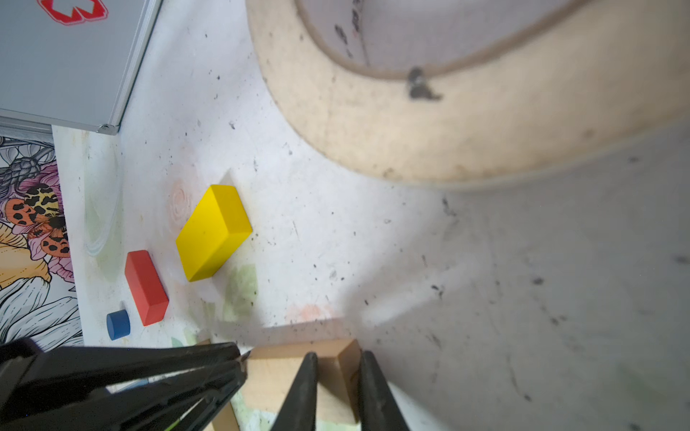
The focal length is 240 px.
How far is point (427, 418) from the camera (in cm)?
8.7
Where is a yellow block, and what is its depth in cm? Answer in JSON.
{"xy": [216, 229], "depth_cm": 13.1}
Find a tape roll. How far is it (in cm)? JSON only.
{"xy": [559, 88], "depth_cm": 3.4}
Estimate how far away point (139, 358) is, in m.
0.11
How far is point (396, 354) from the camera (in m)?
0.09
